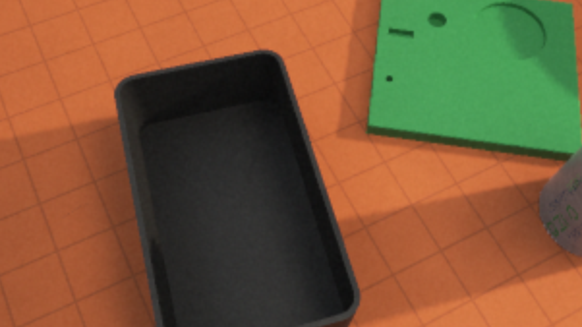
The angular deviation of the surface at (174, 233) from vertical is 90 degrees.
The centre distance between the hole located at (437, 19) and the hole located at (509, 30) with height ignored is 0.046 metres.
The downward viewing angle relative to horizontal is 61 degrees.
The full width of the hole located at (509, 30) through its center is 0.046 metres.
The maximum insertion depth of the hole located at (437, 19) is 0.006 metres.
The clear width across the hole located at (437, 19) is 0.012 metres.
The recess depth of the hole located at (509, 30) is 0.003 metres.
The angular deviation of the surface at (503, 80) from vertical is 90 degrees.
